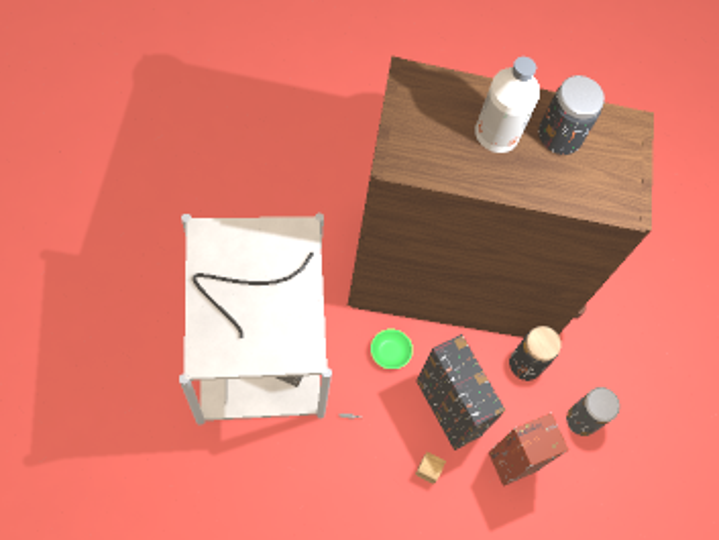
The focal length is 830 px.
Operator: Is the point at [607, 127] nearer to the point the photo was taken from than the bowl at [392, 349]?
A: Yes
B: No
Robot: A
Operator: The jar at [534, 353] closer than 1 m to the lens?
A: No
B: Yes
Robot: A
Operator: So how far away from us is the can at [593, 412] in this picture?
A: 3.89 m
B: 0.89 m
C: 2.38 m
D: 1.46 m
Robot: D
Operator: Determine the distance from the bowl at [392, 349] to the can at [593, 412].
A: 0.40 m
B: 1.24 m
C: 0.71 m
D: 2.19 m
Robot: A
Operator: Estimate how far from the lens the box at [459, 392] is.
A: 2.98 m
B: 1.38 m
C: 0.64 m
D: 6.45 m
Robot: B
Operator: depth from camera for the point at [563, 308]
A: 0.88 m
B: 1.48 m
Robot: B
